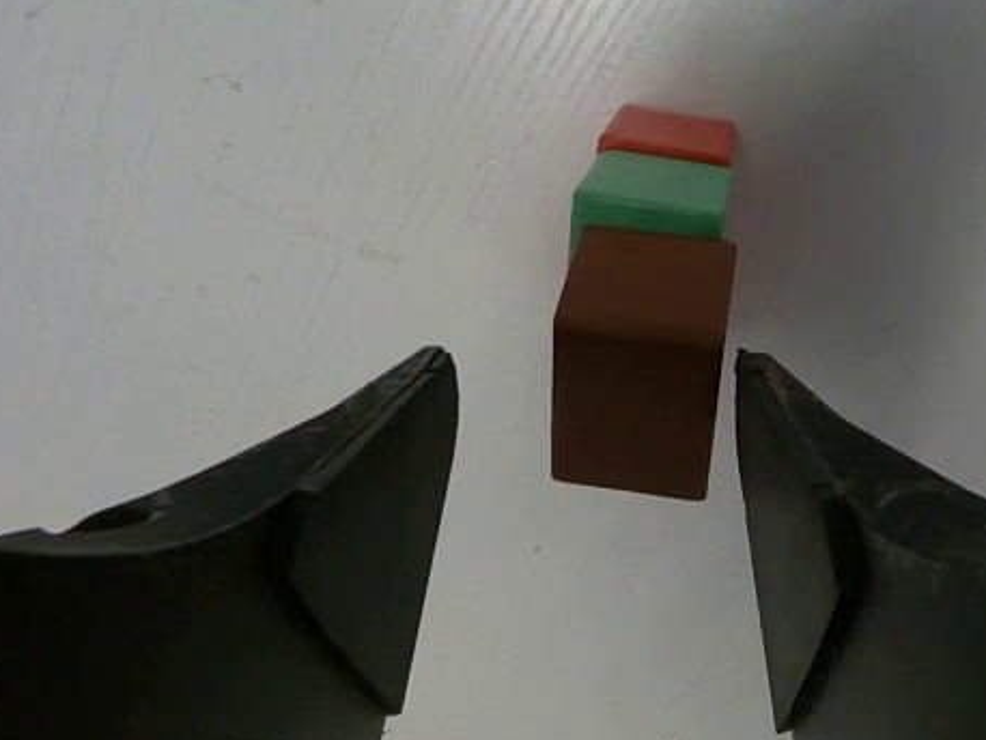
If y increases upward from the bottom of the image, is the y of the orange cube located at (651,132) minus the y of the dark brown block located at (642,315) positive or negative?
positive

Rotate the picture 90 degrees clockwise: which edge, top or bottom, is the dark brown block located at (642,315) now closer to?
bottom

Of the two sideways gaps around the orange cube located at (651,132), is the gap to the left border the larger one?
yes

